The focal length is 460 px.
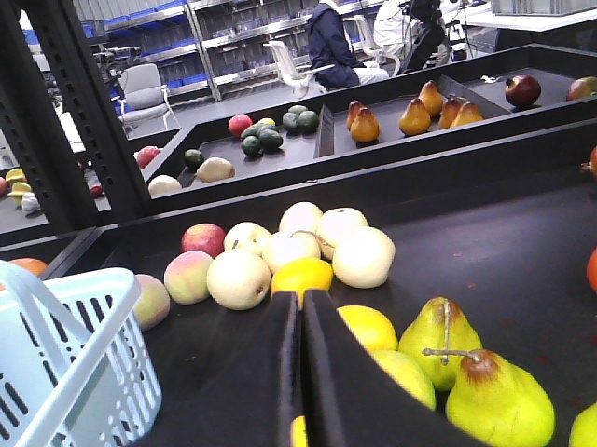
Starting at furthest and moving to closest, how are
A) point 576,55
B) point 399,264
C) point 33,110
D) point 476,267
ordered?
point 576,55 → point 33,110 → point 399,264 → point 476,267

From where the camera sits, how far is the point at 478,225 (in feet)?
2.277

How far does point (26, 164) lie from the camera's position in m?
0.857

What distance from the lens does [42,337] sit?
333 millimetres

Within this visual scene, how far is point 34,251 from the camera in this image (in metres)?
0.897

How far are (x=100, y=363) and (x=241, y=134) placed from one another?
1.209 metres

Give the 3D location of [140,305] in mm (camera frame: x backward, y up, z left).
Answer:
(-629, -132, 211)

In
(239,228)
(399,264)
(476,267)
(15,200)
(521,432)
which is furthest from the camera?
(15,200)

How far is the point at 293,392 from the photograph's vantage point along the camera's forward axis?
0.076 m

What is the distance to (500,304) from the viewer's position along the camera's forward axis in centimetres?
52.5

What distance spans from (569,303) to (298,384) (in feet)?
1.141

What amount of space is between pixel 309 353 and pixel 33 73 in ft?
3.061

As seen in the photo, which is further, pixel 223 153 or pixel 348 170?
pixel 223 153

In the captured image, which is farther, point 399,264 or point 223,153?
point 223,153

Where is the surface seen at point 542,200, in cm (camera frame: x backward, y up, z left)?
(-71.6, 1.3, -37.9)

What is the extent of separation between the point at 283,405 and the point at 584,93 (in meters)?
1.130

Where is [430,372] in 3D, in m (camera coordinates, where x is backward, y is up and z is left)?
(-0.406, -0.144, -0.117)

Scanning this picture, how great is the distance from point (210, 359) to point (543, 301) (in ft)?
1.275

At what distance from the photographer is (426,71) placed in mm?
1526

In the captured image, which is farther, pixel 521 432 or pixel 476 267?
pixel 476 267

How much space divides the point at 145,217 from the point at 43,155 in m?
0.219

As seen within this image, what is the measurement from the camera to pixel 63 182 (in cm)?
90.0

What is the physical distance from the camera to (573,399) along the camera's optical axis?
39.6 centimetres
